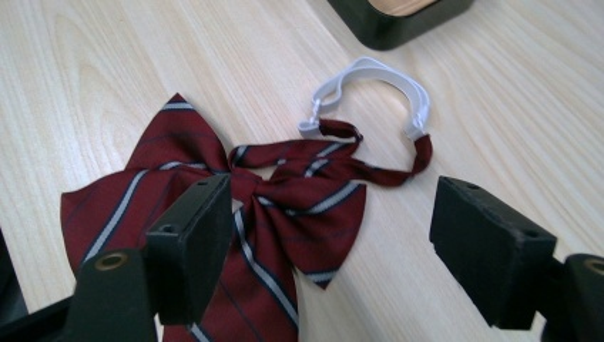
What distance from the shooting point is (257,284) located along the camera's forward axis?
5.82 inches

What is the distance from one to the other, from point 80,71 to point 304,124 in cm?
14.1

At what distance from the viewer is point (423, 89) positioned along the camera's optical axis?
7.73 inches

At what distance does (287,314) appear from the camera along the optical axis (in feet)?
0.477

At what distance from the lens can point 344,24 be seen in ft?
0.682

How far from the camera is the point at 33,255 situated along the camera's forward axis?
0.514 ft

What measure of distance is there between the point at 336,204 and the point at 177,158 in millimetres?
88

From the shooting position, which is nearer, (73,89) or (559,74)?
(73,89)

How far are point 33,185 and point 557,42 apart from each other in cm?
34.0

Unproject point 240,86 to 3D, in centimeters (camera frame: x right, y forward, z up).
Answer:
(-3.8, 19.0, 5.2)

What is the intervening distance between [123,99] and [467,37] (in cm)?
22.7

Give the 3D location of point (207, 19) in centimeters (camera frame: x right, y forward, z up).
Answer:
(-6.2, 20.3, 10.0)

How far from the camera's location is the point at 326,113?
7.40 inches

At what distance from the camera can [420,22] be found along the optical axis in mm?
192

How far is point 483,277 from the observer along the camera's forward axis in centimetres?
7.5

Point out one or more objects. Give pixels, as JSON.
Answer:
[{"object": "striped bow tie", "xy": [268, 247]}]

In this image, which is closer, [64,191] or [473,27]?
[64,191]

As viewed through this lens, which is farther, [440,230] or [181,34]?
[181,34]
